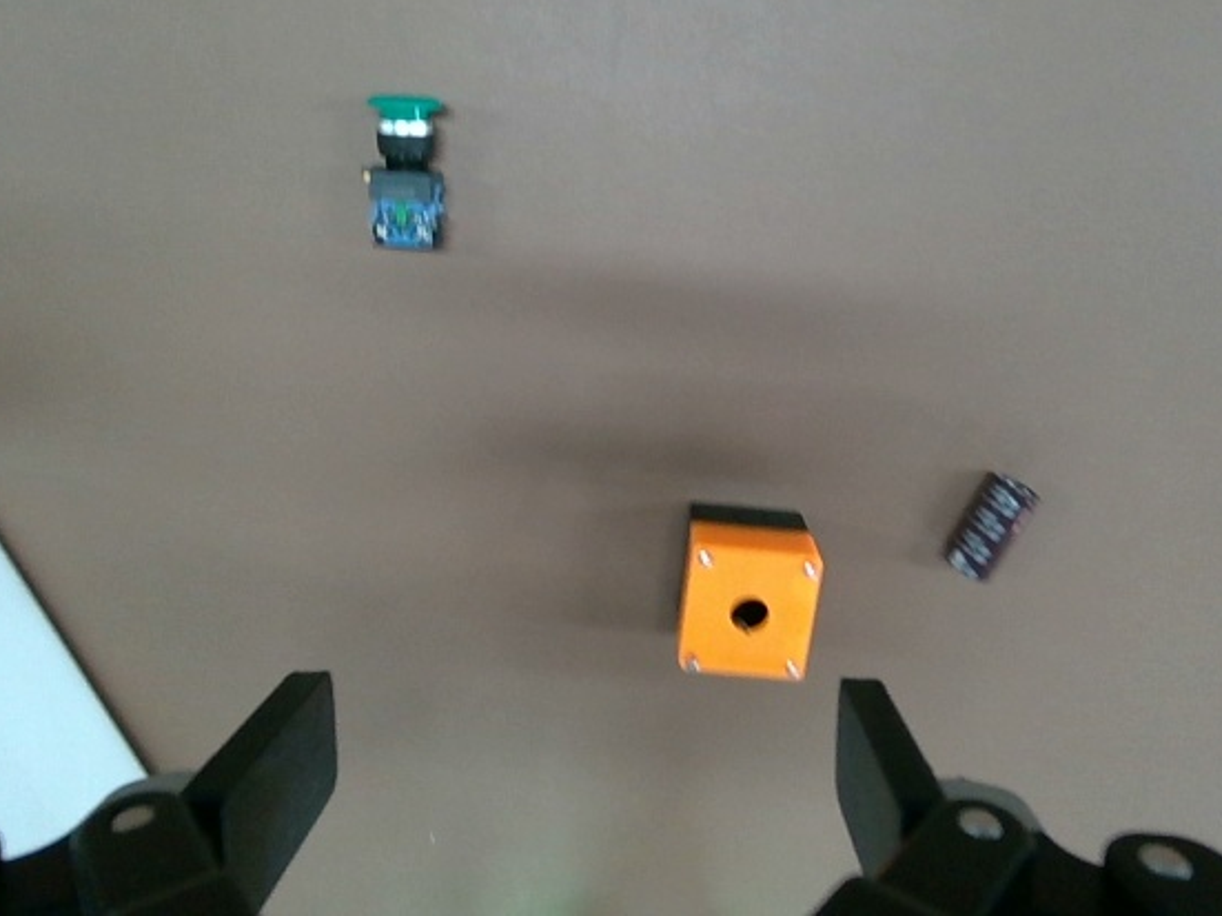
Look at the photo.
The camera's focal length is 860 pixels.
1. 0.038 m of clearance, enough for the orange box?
No
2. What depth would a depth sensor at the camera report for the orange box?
0.475 m
